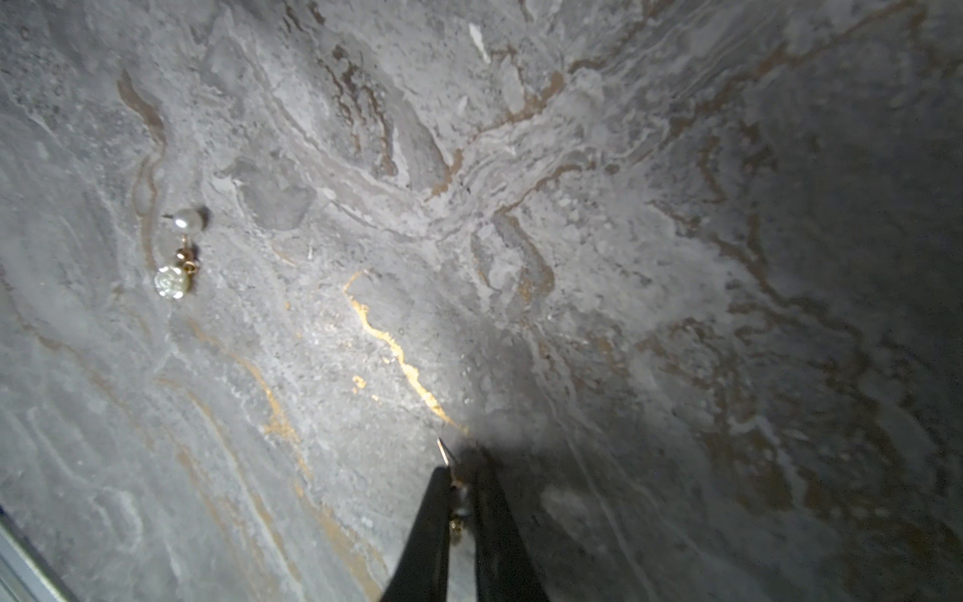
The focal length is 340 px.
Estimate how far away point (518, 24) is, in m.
0.093
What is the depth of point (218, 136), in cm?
11.3
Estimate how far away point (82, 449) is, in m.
0.129
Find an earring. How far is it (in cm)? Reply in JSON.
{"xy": [172, 281], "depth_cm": 11.4}
